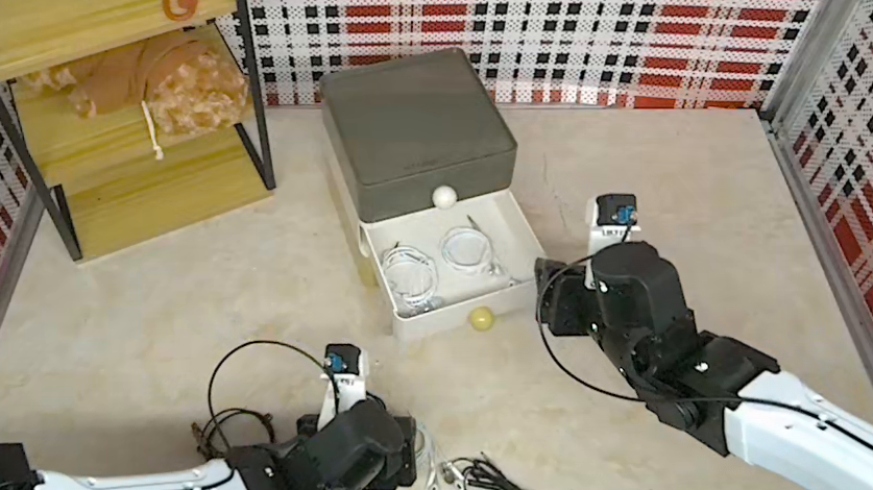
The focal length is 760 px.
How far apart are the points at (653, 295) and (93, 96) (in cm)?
66.4
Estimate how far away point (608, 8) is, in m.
1.15
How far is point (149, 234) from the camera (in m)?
1.08
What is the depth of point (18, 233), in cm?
115.2
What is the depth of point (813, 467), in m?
0.52
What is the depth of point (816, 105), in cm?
119.3
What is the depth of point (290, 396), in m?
0.93
